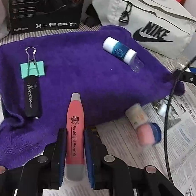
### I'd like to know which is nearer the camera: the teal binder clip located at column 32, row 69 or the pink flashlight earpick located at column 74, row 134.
The pink flashlight earpick.

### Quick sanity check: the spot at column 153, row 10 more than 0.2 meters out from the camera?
Yep.

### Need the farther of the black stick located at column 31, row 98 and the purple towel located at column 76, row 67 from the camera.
The purple towel.

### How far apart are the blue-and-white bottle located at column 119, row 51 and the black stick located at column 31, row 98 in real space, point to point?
21.3 centimeters.

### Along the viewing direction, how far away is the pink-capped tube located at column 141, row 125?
20.1 centimeters.

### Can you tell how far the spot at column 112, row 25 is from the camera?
35.5 centimeters.

